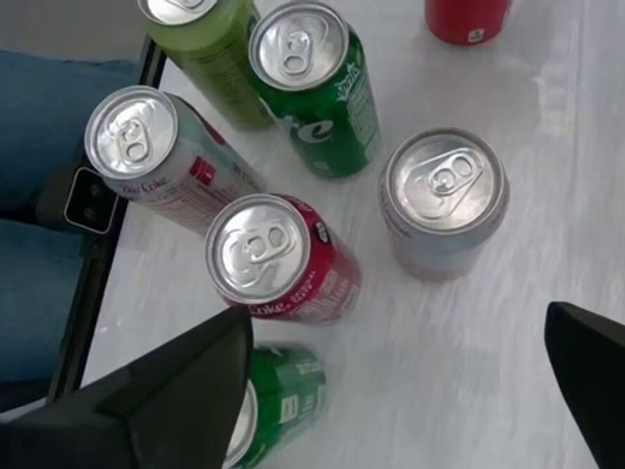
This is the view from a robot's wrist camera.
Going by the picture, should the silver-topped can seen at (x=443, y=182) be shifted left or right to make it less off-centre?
Left.
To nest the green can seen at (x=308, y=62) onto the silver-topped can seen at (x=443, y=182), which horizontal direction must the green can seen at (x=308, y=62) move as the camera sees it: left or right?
Right.
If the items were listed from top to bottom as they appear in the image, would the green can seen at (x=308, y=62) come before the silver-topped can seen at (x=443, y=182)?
Yes.
